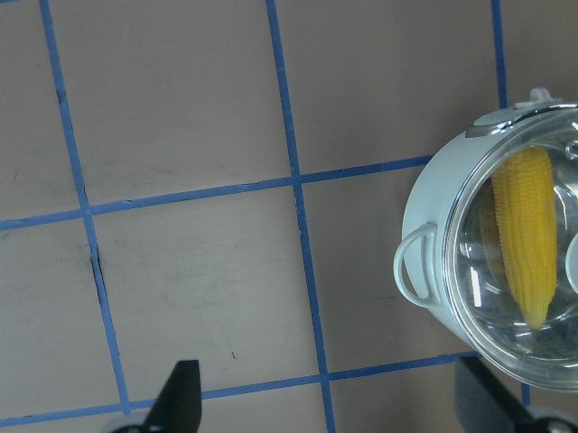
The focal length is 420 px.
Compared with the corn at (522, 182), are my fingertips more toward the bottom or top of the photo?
bottom
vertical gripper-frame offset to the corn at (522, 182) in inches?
up 2.6 inches
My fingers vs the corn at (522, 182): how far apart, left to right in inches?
right 7.8 inches
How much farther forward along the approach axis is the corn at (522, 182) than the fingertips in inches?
8.9 inches
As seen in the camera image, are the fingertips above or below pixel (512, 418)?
above
